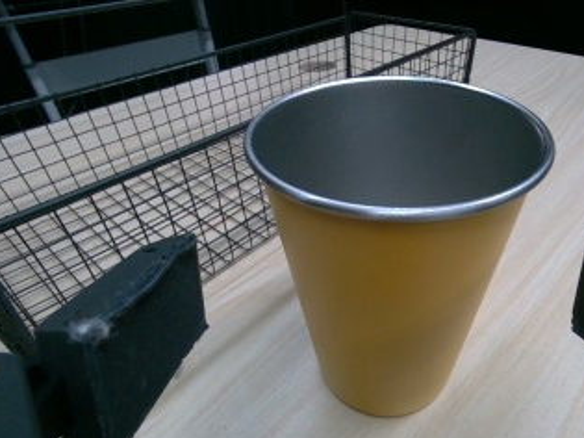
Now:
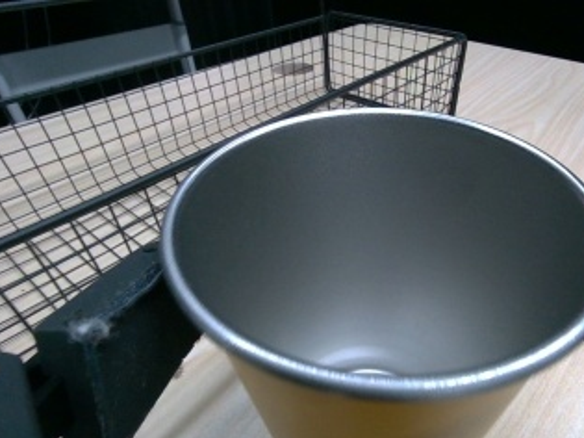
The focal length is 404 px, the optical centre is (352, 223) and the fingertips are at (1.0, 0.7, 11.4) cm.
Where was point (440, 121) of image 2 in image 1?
[442, 85]
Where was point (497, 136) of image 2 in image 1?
[485, 94]
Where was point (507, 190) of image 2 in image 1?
[490, 133]
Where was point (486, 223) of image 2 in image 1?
[476, 162]
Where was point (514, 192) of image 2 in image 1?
[495, 133]
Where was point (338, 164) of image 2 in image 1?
[359, 119]
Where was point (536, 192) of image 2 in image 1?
[511, 131]
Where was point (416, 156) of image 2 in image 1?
[421, 112]
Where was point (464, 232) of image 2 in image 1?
[459, 172]
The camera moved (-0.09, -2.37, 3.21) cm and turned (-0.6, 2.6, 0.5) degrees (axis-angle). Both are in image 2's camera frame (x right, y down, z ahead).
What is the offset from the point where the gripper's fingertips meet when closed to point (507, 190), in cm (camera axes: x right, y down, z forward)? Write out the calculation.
Same point in image 1: (490, 133)
Lens distortion: small
With the camera's turn undone = (490, 133) rotated by (0.6, -2.6, -0.5) degrees = (469, 129)
Parallax in y = 129 − 190 = -61 px
Pixels from centre = 129 − 223 = -94 px
Depth = (focal length × move down − pixels from centre × move ahead) / parallax = (404 × (-2.37) − (-94) × 3.21) / (-61) = (-957.48 − (-301.74)) / (-61) = -655.74 / (-61) = 10.7 cm
Right of the camera = (x − centre x) × depth / focal length = (507 − 352) × 10.7 / 404 = 4.1 cm
Down from the camera = (y − centre y) × depth / focal length = (190 − 223) × 10.7 / 404 = -0.9 cm
Offset = (right, down, depth) − fingertips = (4.1, -0.9, 10.7) − (1.0, 0.7, 11.4) = (3.1, -1.6, -0.7) cm
Is that point where the fingertips would close? maybe
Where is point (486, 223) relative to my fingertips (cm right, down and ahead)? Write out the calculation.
Same point in image 1: (476, 162)
Lens distortion: small
With the camera's turn undone = (476, 162) rotated by (0.6, -2.6, -0.5) degrees = (456, 157)
Parallax in y = 157 − 223 = -66 px
Pixels from centre = 157 − 223 = -66 px
Depth = (focal length × move down − pixels from centre × move ahead) / parallax = (404 × (-2.37) − (-66) × 3.21) / (-66) = (-957.48 − (-211.86)) / (-66) = -745.62 / (-66) = 11.3 cm
Right of the camera = (x − centre x) × depth / focal length = (486 − 352) × 11.3 / 404 = 3.7 cm
Down from the camera = (y − centre y) × depth / focal length = (223 − 223) × 11.3 / 404 = 0.0 cm
Offset = (right, down, depth) − fingertips = (3.7, 0.0, 11.3) − (1.0, 0.7, 11.4) = (2.7, -0.7, -0.1) cm
Is that point where the fingertips would close? maybe
